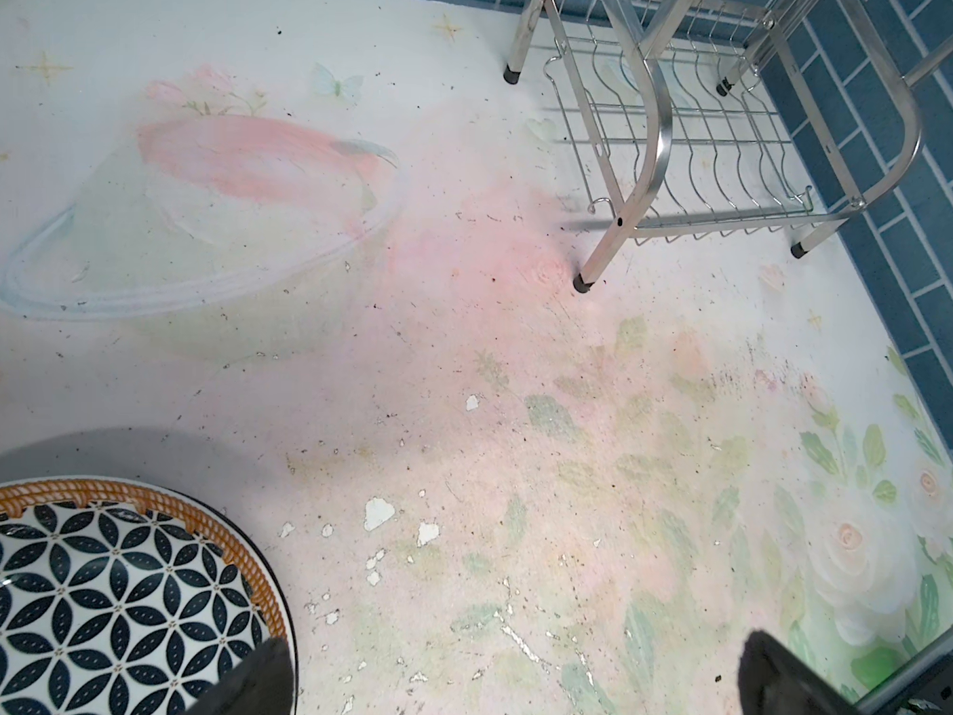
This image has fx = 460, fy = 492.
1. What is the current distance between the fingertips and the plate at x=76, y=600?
260 millimetres.
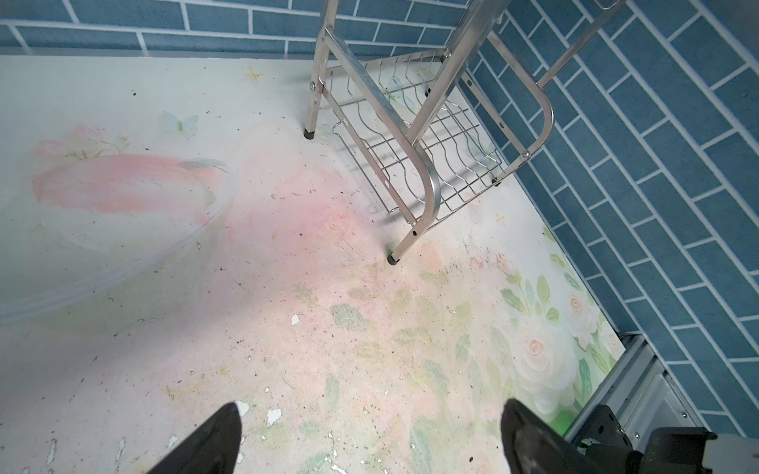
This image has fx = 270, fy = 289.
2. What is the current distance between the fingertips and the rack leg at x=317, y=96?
365 millimetres.
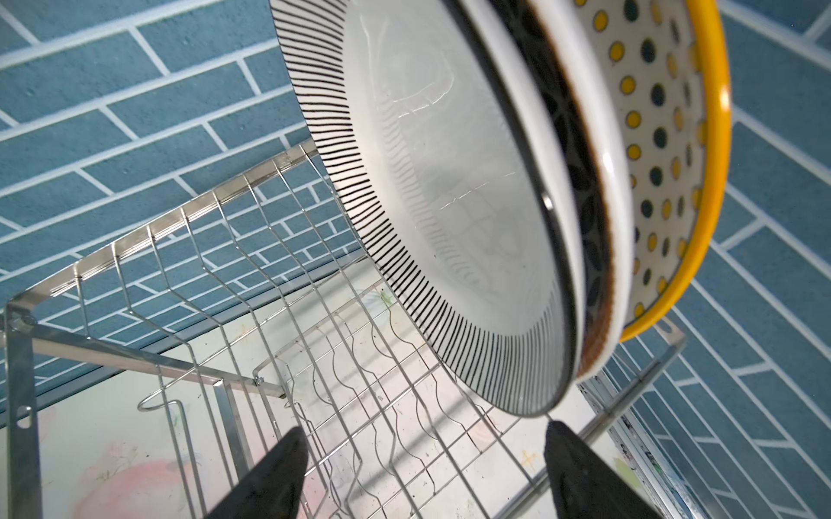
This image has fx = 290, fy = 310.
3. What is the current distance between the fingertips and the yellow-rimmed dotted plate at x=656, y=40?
119 millimetres.
